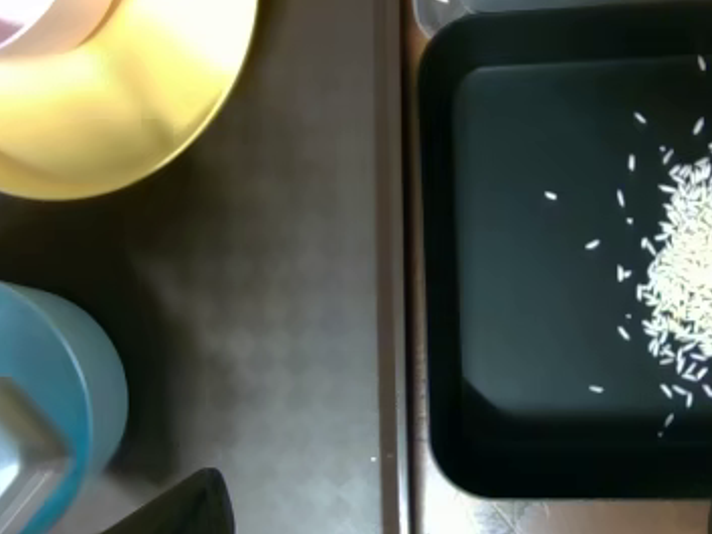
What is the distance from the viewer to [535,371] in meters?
0.28

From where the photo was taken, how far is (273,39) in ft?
0.99

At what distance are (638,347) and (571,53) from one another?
0.424 feet

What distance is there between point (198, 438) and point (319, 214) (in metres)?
0.12

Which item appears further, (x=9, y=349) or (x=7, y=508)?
(x=9, y=349)

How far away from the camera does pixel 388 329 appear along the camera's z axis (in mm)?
296

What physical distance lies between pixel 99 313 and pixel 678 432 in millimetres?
272

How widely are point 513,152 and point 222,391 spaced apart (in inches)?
6.82

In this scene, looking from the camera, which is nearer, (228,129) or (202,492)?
(202,492)

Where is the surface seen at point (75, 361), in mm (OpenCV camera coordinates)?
(-112, 39, 285)

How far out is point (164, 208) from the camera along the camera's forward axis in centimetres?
32.0

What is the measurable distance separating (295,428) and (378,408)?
0.133ft

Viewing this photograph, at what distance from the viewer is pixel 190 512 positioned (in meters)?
0.09

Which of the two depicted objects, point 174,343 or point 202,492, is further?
point 174,343

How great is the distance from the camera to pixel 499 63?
27.7 centimetres

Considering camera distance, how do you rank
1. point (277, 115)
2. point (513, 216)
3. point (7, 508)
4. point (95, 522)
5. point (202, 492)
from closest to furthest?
point (202, 492)
point (7, 508)
point (513, 216)
point (277, 115)
point (95, 522)

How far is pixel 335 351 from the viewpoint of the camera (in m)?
0.30

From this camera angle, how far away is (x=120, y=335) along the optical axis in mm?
329

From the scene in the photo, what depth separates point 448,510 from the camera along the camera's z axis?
296 millimetres

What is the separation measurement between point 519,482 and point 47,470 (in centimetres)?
17.3

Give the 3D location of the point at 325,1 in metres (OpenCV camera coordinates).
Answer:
(-0.012, -0.117, 0.297)

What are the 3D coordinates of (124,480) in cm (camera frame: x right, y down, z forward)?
(-11.0, 10.3, 33.2)

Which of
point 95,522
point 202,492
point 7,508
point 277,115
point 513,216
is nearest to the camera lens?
point 202,492
